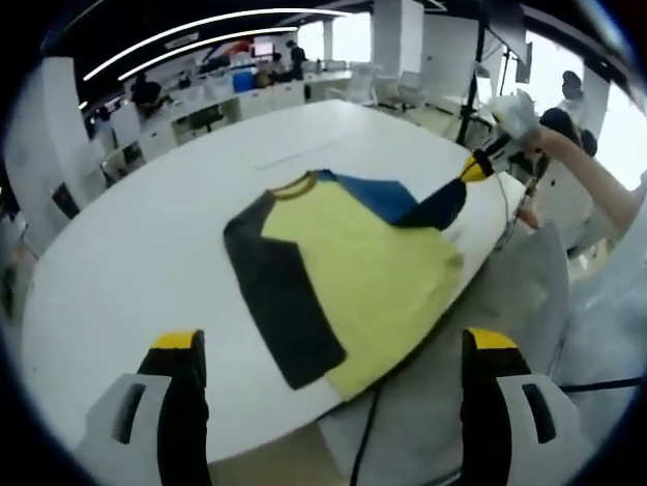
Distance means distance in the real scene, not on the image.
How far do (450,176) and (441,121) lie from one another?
394.0cm

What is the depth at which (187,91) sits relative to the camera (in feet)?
4.953

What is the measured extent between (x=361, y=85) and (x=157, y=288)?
264.0cm

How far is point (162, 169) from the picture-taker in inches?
27.52

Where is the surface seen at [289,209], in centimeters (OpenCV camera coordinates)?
(-7.2, -7.0, 45.7)

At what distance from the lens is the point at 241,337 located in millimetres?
282

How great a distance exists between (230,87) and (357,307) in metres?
2.565

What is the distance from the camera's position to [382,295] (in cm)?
31.6

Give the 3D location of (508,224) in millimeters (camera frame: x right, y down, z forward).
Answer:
(467, -45, 408)

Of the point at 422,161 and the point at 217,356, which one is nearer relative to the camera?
the point at 217,356

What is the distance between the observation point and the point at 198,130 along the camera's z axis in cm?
249.7

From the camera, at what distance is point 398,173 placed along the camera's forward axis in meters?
0.544

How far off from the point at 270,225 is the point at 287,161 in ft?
0.905

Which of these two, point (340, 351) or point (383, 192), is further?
point (383, 192)

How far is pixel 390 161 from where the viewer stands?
0.593 m

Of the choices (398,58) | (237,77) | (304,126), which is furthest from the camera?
(398,58)

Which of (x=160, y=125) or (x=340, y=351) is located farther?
(x=160, y=125)

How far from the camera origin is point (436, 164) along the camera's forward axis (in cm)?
58.8

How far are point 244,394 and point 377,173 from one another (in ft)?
1.820

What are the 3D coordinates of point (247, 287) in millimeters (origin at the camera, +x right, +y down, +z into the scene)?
(-121, 71, 334)

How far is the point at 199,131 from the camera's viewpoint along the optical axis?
254.1 cm

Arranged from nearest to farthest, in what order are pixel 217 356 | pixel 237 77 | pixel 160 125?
pixel 217 356 < pixel 160 125 < pixel 237 77

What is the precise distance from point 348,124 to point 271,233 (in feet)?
2.156
